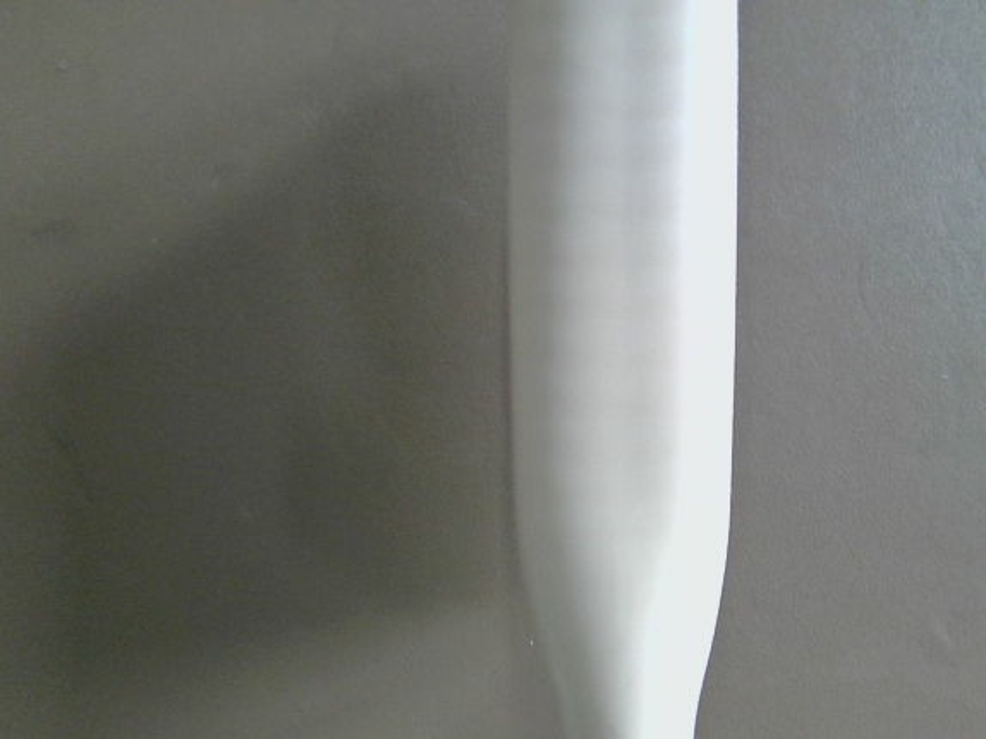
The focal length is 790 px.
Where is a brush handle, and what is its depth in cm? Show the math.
Pixel: (624, 85)
Edges: (514, 412), (730, 412)
Apparent span = 730 - 514 = 216 px
Real span: about 3.0 cm
Distance from the camera = focal length * real span / apparent span = 790 * 3.0 / 216 = 11.0 cm
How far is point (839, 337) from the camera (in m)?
0.211
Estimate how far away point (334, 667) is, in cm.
21.8
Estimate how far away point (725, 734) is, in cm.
21.9
